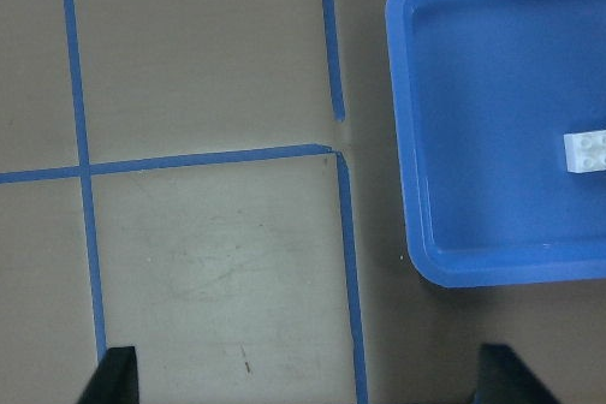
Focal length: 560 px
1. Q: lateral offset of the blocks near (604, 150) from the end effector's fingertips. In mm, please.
About 257 mm to the right.
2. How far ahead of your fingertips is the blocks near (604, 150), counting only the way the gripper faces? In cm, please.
29.7 cm along the approach axis.
